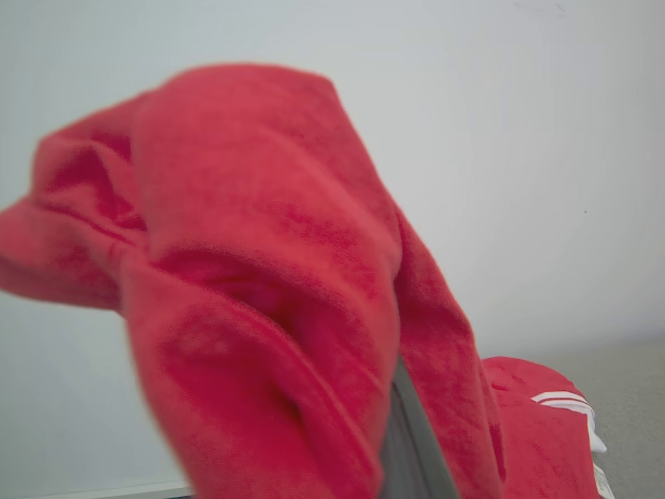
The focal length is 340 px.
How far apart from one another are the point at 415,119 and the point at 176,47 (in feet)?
1.00

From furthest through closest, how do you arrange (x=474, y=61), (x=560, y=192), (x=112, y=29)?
1. (x=560, y=192)
2. (x=474, y=61)
3. (x=112, y=29)

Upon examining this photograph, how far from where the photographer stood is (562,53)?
46.7 cm

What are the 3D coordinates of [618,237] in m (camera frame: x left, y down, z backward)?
(-0.502, -0.024, -0.555)

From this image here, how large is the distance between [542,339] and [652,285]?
9.68 inches

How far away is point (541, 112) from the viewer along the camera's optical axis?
1.593 feet

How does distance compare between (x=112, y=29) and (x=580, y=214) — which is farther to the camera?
(x=580, y=214)

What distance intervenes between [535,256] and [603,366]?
196 millimetres

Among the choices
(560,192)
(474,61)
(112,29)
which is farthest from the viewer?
(560,192)

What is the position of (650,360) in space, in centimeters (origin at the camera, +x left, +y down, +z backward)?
(-45.2, 15.6, -42.8)

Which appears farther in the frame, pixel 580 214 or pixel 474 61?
pixel 580 214

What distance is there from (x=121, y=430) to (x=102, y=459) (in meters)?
0.07

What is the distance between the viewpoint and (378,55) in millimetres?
446

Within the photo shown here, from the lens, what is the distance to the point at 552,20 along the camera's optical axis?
0.45 metres

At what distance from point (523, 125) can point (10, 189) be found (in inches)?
27.06

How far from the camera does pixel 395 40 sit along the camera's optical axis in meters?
0.44

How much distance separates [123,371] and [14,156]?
1.028 ft

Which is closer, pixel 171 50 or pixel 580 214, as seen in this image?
pixel 171 50

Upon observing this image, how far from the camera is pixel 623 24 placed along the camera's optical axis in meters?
0.46

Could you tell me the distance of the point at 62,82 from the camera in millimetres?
413

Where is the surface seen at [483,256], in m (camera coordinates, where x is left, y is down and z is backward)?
(-0.244, 0.011, -0.536)

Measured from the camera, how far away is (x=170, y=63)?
42.2 cm

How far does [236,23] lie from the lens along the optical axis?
42.1 cm
